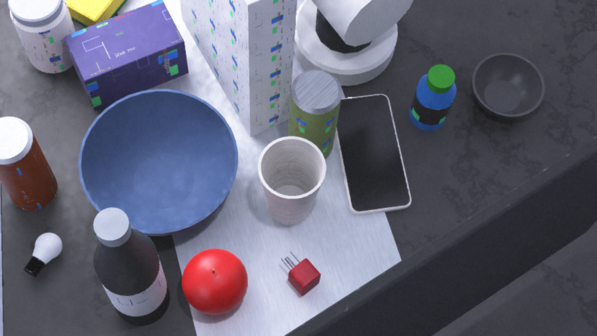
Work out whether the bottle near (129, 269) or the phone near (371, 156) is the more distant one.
phone

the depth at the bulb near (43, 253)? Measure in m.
0.991

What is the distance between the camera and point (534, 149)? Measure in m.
1.092

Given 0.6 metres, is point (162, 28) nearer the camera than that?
No

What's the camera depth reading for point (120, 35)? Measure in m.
1.045

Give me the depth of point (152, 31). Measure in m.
1.049

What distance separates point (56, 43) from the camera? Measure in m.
1.049

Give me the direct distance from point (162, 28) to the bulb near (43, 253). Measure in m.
0.283

